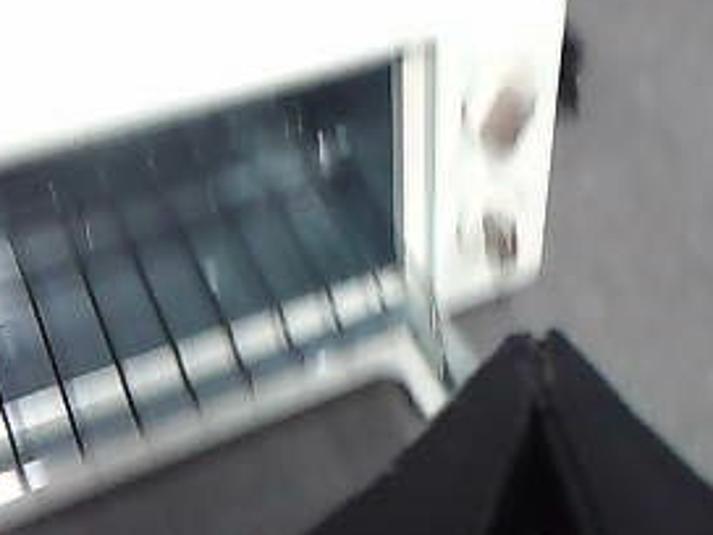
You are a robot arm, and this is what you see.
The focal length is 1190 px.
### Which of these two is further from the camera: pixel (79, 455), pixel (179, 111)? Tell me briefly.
Looks like pixel (79, 455).

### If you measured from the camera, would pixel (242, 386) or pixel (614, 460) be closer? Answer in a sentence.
Pixel (614, 460) is in front.

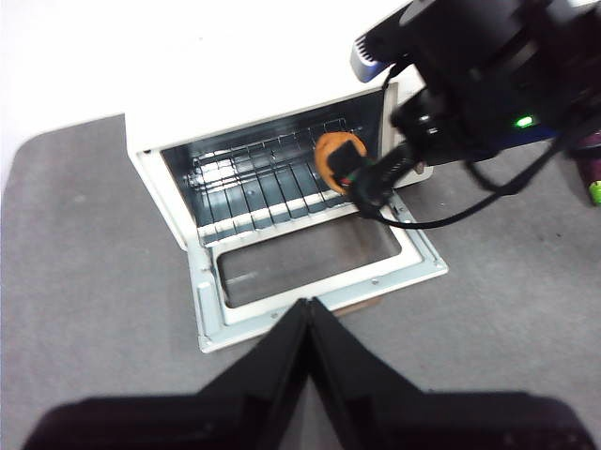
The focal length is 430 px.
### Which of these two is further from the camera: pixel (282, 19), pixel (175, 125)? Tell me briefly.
Looks like pixel (282, 19).

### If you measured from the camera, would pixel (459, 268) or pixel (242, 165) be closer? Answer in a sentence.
Pixel (459, 268) is in front.

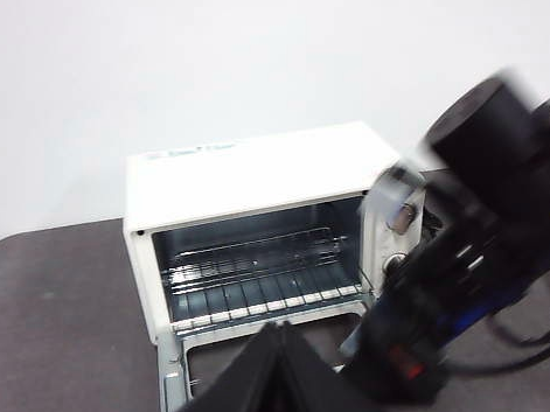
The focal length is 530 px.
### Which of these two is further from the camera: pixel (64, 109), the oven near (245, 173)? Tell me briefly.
Looks like pixel (64, 109).

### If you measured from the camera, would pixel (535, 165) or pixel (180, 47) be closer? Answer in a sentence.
Pixel (535, 165) is in front.

